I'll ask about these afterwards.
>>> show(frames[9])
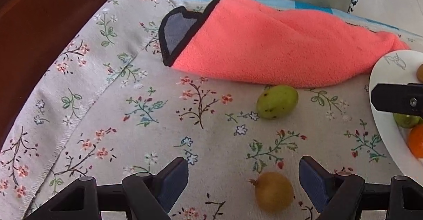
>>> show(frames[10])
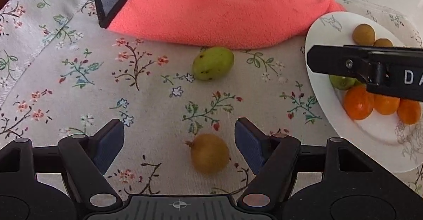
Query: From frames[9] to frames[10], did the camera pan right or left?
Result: Right.
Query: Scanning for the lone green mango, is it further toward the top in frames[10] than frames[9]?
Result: Yes.
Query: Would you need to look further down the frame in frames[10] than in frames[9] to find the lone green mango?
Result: No.
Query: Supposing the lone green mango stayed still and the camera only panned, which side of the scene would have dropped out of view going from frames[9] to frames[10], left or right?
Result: Left.
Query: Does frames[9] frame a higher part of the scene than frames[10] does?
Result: Yes.
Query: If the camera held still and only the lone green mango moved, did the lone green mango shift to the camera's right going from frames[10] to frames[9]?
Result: Yes.
